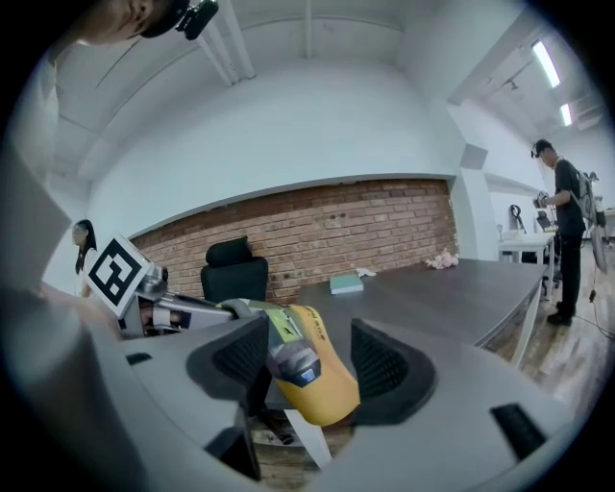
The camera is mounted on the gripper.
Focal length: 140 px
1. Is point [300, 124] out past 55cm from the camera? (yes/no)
yes
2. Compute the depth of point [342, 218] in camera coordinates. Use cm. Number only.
98.5
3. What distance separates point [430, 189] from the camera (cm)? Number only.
98.8
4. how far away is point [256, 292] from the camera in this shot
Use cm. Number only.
82.1
